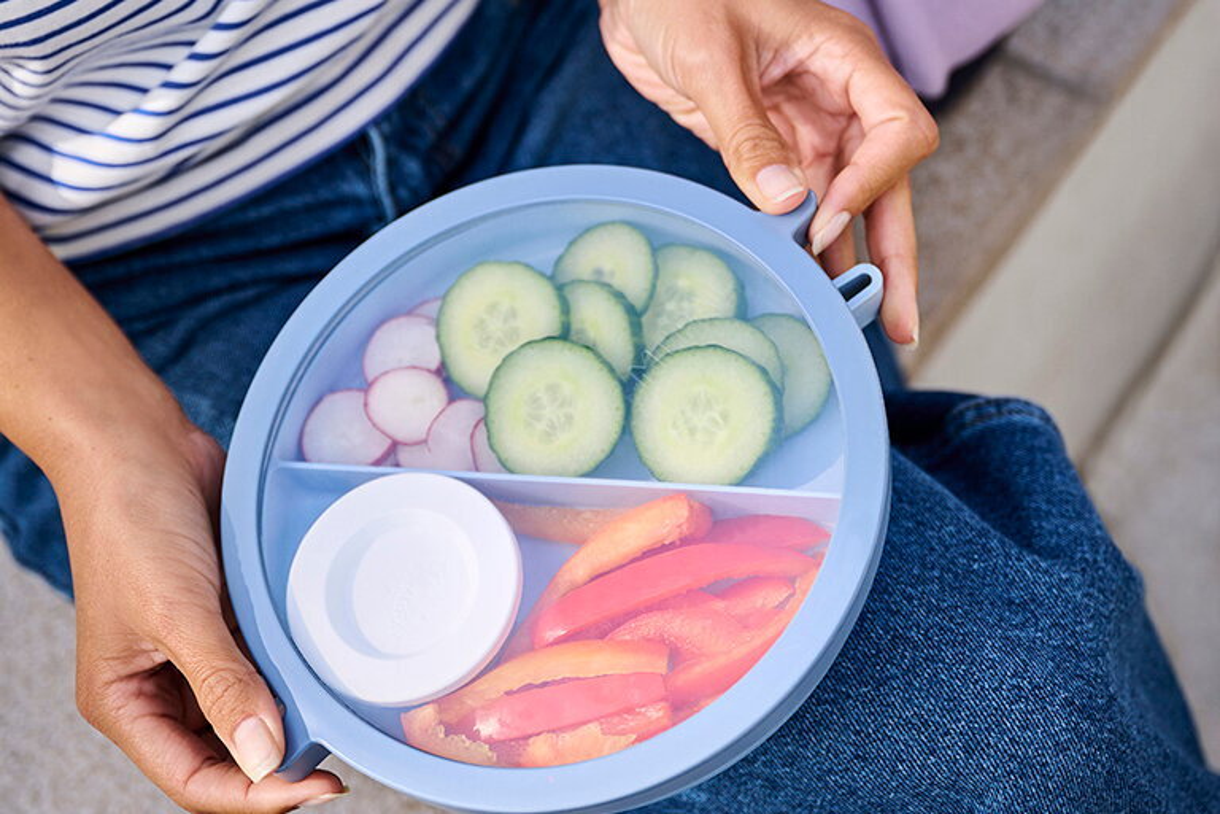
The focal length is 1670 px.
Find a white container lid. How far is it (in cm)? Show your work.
Pixel: (404, 589)
Edge pixels: (313, 670), (494, 507)
Apparent span = sqrt((494 - 313)^2 + (670 - 507)^2) = 244 px
True span ≈ 6.7 cm
Distance = focal length * true span / apparent span = 1670 * 6.7 / 244 = 45.9 cm
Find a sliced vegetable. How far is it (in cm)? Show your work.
Pixel: (661, 584)
Edge pixels: (537, 619), (810, 558)
Apparent span = sqrt((810 - 537)^2 + (619 - 558)^2) = 280 px
True span ≈ 7.5 cm
Distance = focal length * true span / apparent span = 1670 * 7.5 / 280 = 44.7 cm
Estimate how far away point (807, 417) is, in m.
0.463
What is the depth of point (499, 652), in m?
0.451
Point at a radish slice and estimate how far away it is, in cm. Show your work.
Pixel: (342, 431)
Edge pixels: (305, 418), (388, 449)
Apparent span = sqrt((388 - 305)^2 + (449 - 418)^2) = 89 px
True span ≈ 2.6 cm
Distance = focal length * true span / apparent span = 1670 * 2.6 / 89 = 48.8 cm
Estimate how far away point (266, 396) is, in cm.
48.8
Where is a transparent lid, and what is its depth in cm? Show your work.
Pixel: (579, 471)
Edge pixels: (316, 671), (817, 271)
Apparent span = sqrt((817 - 316)^2 + (671 - 271)^2) = 641 px
True span ≈ 17.9 cm
Distance = focal length * true span / apparent span = 1670 * 17.9 / 641 = 46.6 cm
